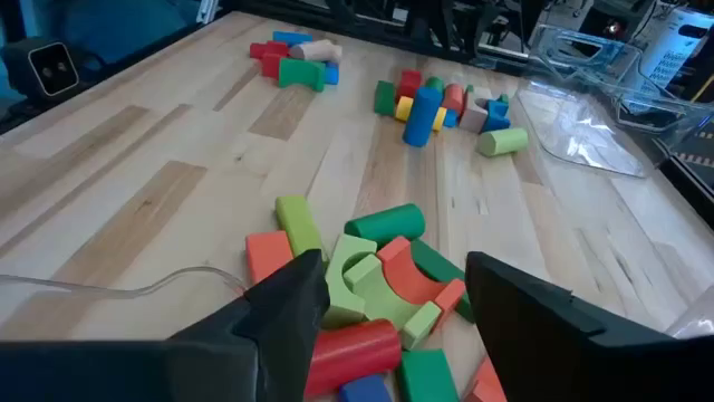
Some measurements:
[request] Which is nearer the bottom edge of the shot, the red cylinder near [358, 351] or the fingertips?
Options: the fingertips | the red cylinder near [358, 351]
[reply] the red cylinder near [358, 351]
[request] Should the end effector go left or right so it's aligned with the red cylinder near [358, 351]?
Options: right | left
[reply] left
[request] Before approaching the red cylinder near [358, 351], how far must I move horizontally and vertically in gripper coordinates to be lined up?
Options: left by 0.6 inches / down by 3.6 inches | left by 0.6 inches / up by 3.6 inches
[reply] left by 0.6 inches / down by 3.6 inches
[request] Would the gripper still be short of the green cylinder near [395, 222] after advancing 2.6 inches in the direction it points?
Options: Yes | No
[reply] Yes
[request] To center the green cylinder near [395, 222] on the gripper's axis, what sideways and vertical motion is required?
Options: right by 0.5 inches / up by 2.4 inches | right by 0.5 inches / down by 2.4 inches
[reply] right by 0.5 inches / down by 2.4 inches
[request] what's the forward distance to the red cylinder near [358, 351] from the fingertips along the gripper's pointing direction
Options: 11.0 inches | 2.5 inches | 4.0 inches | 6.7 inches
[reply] 2.5 inches
